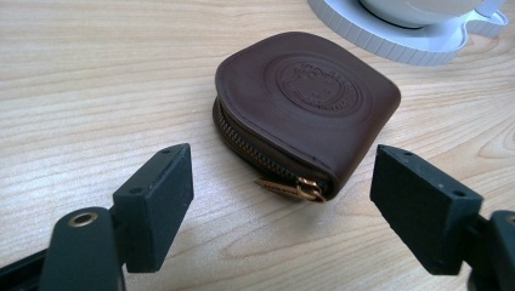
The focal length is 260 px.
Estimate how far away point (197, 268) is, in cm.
10.7
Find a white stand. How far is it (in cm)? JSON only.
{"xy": [426, 45], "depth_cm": 23.6}
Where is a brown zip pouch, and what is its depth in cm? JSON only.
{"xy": [306, 104], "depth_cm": 13.2}
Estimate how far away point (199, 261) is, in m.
0.109
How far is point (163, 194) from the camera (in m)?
0.072
